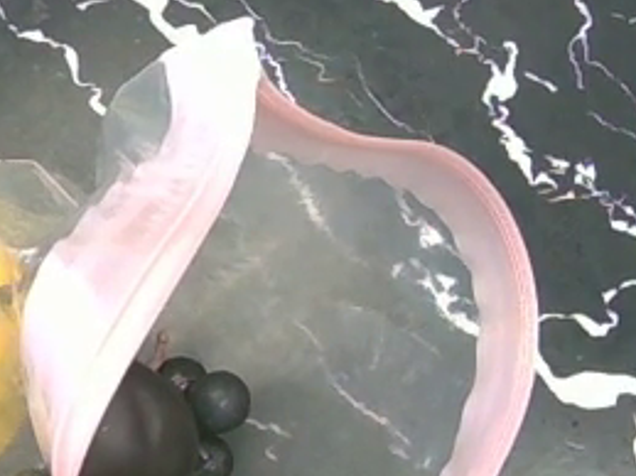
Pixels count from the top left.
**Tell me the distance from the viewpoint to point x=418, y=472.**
Approximately 35.8 centimetres.

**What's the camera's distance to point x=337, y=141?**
Approximately 37.6 centimetres.

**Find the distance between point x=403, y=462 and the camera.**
Approximately 35.9 centimetres.

